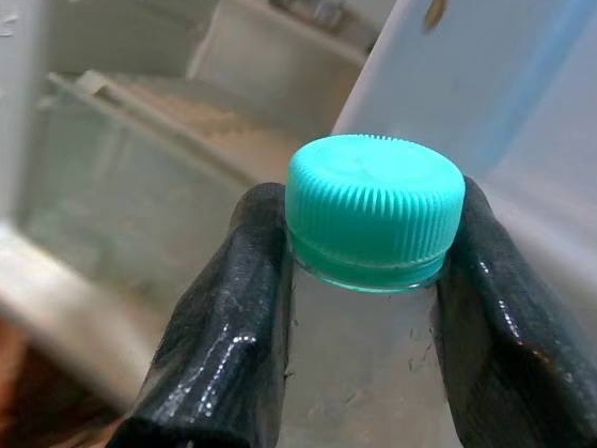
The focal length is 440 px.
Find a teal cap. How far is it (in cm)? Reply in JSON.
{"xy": [373, 209], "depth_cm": 6.3}
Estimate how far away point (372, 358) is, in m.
0.08
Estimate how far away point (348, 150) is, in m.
0.08
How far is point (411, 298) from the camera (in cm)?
7.2
